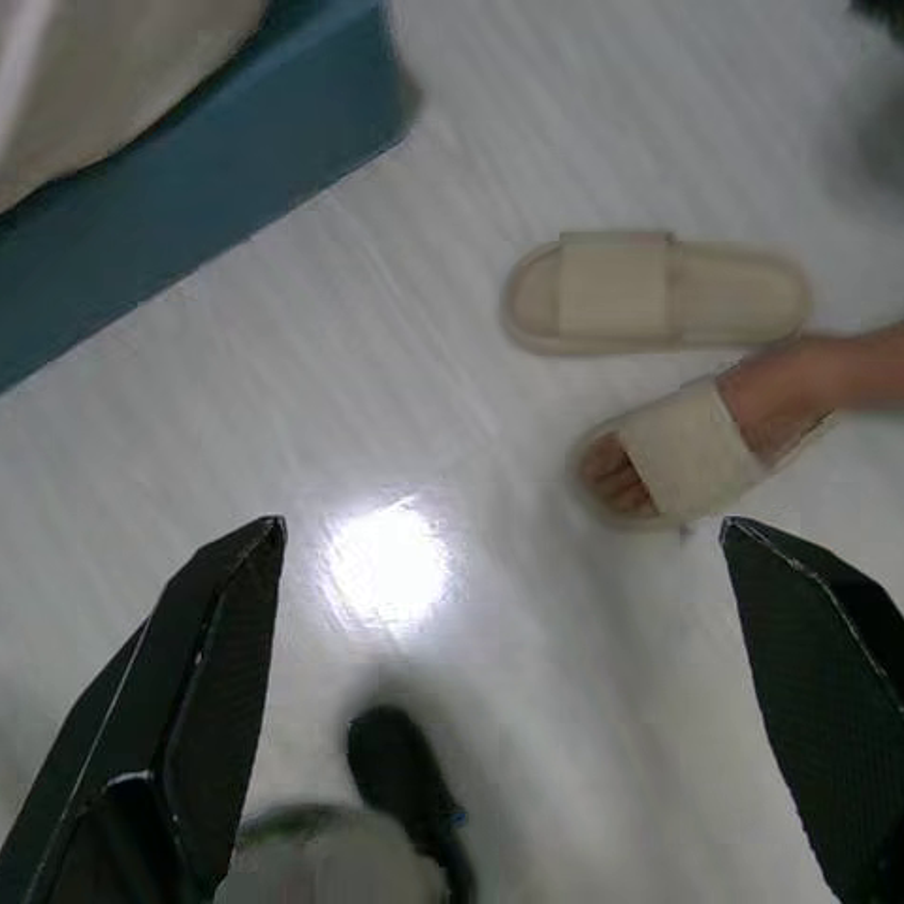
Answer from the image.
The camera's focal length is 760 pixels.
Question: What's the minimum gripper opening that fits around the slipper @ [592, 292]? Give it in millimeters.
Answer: 99 mm

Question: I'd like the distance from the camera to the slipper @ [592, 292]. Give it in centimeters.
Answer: 62.3 cm

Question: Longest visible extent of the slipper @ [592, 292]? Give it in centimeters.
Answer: 25.0 cm

